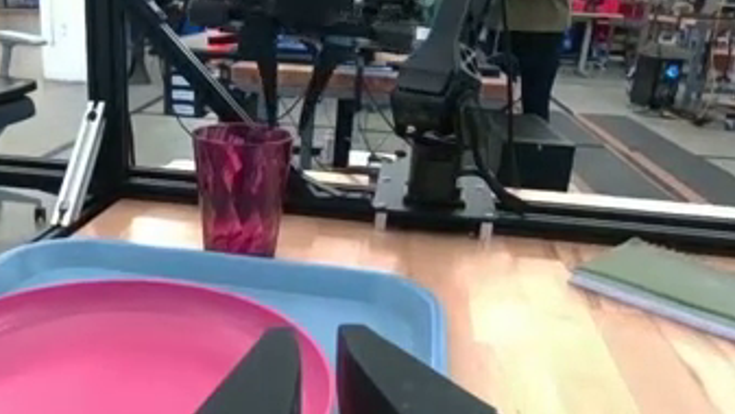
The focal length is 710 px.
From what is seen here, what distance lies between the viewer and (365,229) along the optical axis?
751 millimetres

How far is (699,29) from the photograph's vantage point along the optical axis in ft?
17.55

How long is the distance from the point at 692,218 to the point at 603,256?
0.567ft

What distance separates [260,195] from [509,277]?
9.27 inches

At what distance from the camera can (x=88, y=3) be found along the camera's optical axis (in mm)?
741

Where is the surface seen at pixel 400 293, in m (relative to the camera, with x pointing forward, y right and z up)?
(0.562, 0.023, -0.068)

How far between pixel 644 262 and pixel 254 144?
14.56 inches

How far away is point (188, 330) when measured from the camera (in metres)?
0.47

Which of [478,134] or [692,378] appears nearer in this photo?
[692,378]

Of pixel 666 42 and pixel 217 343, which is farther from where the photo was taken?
pixel 666 42

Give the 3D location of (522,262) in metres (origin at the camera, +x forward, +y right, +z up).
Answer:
(0.703, 0.143, -0.054)

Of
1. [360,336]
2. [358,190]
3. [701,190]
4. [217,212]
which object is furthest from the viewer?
[701,190]

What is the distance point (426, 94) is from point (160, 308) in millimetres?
360

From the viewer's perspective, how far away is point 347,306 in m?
0.56

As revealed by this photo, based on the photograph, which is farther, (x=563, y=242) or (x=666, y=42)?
(x=666, y=42)

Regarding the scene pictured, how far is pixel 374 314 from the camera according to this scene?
55.3 cm

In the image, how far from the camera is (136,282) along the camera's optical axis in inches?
18.86

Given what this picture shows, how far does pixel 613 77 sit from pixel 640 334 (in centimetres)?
577.6

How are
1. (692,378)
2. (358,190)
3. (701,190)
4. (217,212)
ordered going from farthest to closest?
(701,190) > (358,190) > (217,212) > (692,378)

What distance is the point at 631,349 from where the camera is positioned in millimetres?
547

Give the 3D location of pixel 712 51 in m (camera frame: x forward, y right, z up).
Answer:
(5.424, 2.367, 1.077)

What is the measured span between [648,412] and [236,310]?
0.27m

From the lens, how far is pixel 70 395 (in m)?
0.39
